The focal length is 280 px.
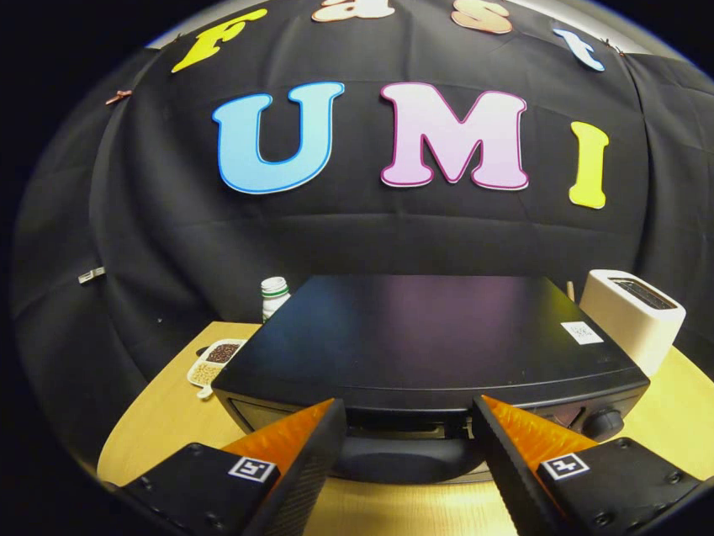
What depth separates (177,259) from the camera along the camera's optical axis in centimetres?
62.6

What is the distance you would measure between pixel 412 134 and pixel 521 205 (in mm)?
337

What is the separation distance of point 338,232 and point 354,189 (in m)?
0.12

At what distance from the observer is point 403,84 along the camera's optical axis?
1.673ft

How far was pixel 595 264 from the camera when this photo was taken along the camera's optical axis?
2.037ft

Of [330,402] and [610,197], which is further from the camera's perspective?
[610,197]

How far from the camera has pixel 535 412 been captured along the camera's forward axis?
0.12 m

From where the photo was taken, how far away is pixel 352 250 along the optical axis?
0.65 metres

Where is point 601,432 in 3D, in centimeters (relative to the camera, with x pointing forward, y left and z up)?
(10.1, -17.0, -13.7)

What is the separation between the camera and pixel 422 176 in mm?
585

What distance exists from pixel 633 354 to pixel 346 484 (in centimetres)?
47.7

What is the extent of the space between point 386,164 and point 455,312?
47.2 centimetres

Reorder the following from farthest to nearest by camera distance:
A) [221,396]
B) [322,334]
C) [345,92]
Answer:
1. [345,92]
2. [322,334]
3. [221,396]

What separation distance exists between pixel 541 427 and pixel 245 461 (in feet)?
0.39

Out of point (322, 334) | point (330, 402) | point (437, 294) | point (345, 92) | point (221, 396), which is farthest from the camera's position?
point (345, 92)

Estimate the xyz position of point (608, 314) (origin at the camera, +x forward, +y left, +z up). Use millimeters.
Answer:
(324, -431, -84)

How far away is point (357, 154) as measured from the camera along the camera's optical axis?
57.6 centimetres

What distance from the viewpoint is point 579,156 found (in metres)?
0.53

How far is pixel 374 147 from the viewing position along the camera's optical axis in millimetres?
569

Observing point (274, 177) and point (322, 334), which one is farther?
point (274, 177)

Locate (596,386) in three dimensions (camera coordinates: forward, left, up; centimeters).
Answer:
(11.0, -15.0, -8.6)

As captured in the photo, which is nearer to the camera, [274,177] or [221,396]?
[221,396]

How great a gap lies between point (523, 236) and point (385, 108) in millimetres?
503
